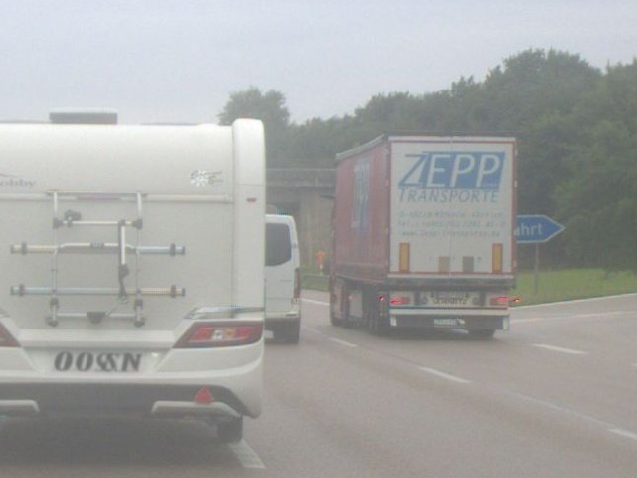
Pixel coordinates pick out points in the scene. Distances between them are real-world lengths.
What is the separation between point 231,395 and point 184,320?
0.67 meters

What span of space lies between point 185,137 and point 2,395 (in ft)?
7.20

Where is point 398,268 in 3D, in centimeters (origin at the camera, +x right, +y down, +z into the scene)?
(164, 62, 6936)

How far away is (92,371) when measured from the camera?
2288 centimetres

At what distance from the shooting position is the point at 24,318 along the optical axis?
22978 millimetres

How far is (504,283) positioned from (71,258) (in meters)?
42.5

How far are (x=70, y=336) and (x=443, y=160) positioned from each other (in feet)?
138

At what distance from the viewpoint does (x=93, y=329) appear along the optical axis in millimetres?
23040

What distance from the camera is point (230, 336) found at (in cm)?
2303

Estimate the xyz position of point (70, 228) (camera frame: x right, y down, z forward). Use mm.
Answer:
(-1702, -74, 23091)

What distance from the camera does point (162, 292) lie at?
22.8 metres

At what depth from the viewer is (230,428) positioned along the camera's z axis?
23.4 meters

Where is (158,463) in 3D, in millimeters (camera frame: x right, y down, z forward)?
(-1155, 1616, 24387)

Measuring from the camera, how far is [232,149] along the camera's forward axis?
76.2 ft

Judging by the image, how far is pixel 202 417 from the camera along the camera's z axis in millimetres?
26098

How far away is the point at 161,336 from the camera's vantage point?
23.1 meters

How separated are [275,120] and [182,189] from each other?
829 mm

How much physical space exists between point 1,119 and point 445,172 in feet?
137
